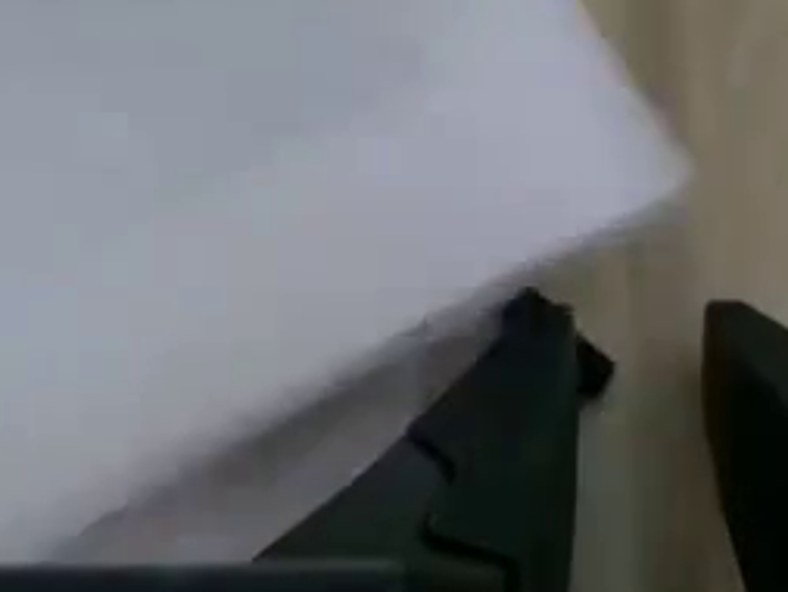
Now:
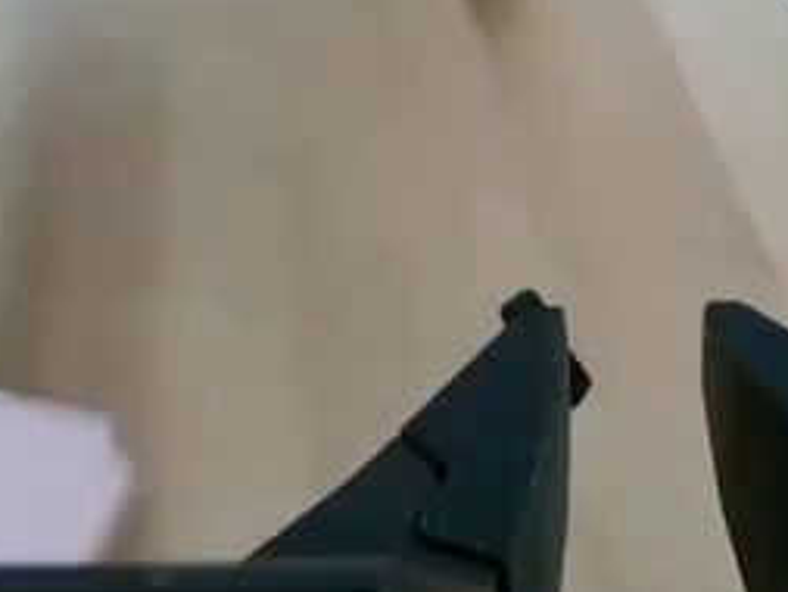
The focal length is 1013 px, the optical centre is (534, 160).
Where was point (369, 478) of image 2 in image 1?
on the gripper
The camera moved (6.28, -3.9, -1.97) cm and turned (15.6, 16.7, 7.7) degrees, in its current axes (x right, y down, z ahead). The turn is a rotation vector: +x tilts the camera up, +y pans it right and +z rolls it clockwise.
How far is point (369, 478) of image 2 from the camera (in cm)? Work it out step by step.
In image 1: it moves with the camera, so can't triangulate
Depth by eye ≈ 6.8 cm
